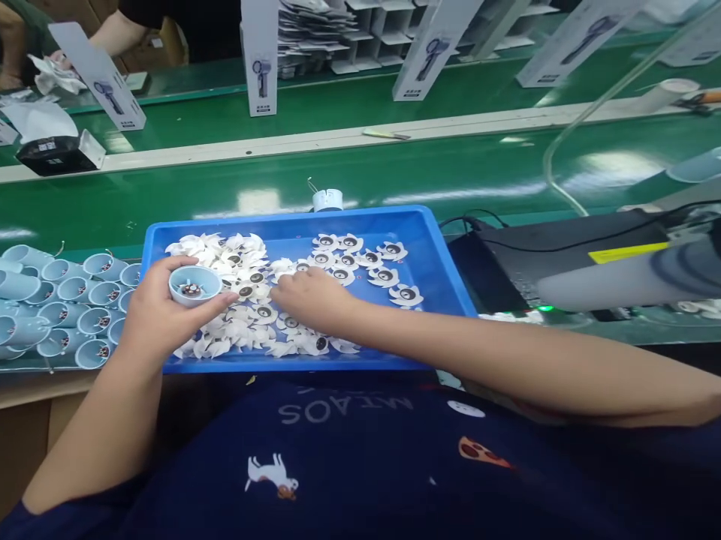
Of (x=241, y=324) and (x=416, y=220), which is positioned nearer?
(x=241, y=324)

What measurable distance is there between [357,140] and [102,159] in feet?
2.119

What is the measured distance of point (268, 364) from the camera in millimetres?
285

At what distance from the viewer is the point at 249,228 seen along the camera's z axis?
14.73 inches

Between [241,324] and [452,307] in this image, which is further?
[452,307]

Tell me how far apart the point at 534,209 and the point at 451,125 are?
315 mm

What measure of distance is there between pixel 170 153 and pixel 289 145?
319mm

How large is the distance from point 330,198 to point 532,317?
42.3 centimetres

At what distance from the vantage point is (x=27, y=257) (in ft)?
0.724

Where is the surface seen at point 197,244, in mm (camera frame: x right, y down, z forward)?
(-248, -57, 317)

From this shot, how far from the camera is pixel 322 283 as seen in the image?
285 mm

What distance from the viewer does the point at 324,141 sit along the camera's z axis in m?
0.591

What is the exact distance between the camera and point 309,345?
0.328 m

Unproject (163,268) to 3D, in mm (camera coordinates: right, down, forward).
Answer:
(-170, -3, 167)

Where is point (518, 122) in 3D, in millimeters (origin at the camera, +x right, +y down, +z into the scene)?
(327, -448, 753)

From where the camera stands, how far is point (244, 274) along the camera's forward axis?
34.8 centimetres

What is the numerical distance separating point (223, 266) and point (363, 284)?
237mm

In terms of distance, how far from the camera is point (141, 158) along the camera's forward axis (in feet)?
1.503

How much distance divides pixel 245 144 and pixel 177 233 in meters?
0.402

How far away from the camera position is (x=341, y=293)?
275mm
